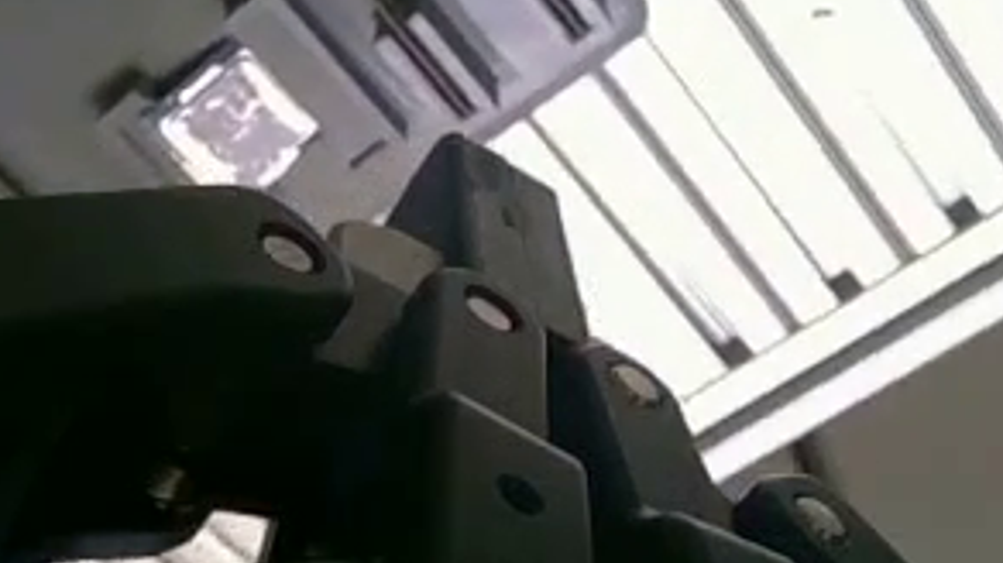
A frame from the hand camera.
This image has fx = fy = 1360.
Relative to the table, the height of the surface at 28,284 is 268 millimeters.
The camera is 347 millimeters above the table.
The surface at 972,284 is 0 millimeters above the table.
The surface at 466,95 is 16 millimeters above the table.
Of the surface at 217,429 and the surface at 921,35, the surface at 921,35 is lower.
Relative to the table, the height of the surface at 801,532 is 265 millimeters.
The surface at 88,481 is 268 millimeters above the table.
